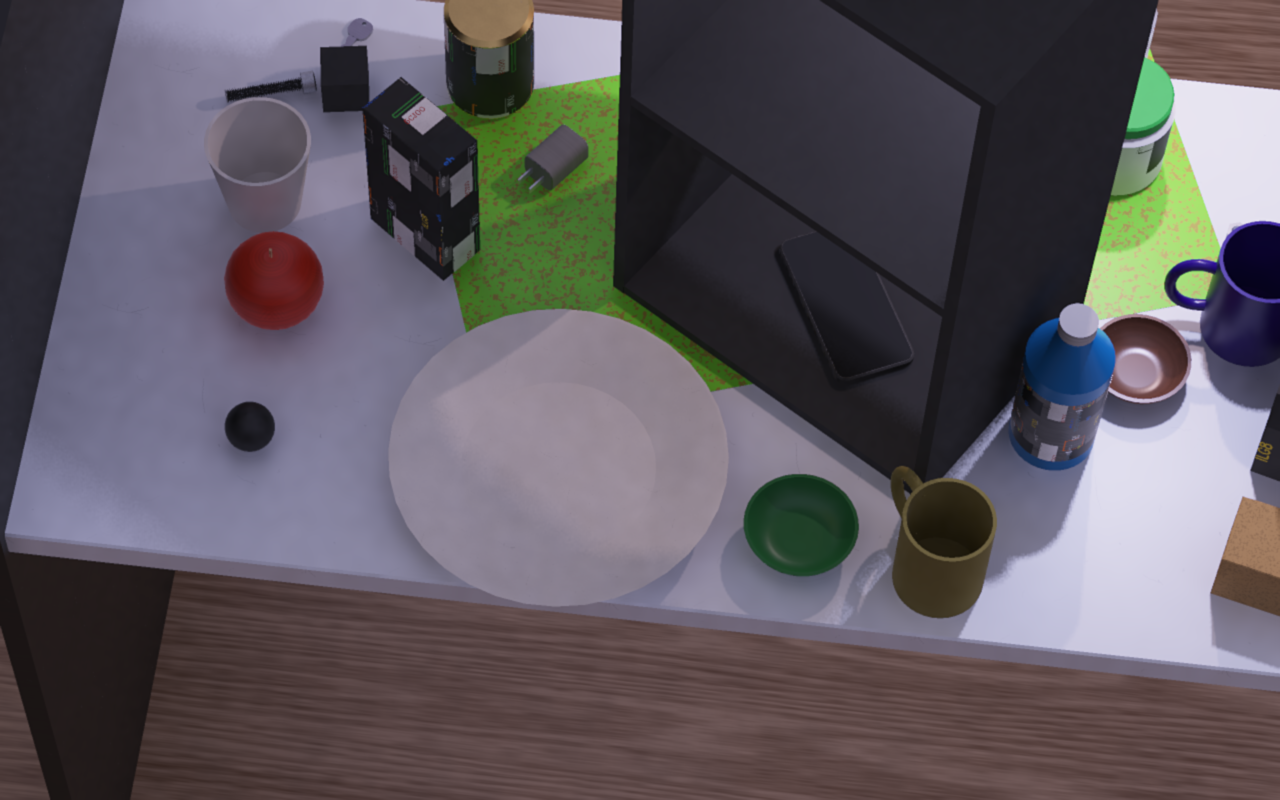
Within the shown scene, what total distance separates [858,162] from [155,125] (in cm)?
66.2

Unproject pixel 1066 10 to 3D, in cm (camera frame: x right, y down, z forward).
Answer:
(28.6, -26.1, 245.4)

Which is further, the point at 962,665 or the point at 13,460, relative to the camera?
the point at 962,665

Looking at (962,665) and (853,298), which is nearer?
(853,298)

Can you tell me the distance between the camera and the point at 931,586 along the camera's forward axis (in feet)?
9.177

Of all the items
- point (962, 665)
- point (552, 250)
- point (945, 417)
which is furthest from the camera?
point (962, 665)

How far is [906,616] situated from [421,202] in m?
0.504

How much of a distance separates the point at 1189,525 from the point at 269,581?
1.165 metres

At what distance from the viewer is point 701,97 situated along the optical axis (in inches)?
107.83

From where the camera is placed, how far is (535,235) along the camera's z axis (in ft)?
9.865

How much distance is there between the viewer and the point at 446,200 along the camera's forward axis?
9.471 ft

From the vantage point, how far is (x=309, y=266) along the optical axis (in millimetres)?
2914

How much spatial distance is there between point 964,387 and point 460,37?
519 mm

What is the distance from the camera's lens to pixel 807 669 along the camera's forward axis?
3685mm

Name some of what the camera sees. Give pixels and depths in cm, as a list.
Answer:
- box [422,178]: 287.4 cm
- plug [555,158]: 301.1 cm

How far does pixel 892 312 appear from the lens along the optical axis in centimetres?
295.5

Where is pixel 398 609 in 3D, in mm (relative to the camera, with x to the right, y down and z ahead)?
(-245, 212, 3708)

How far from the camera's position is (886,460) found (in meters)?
2.896
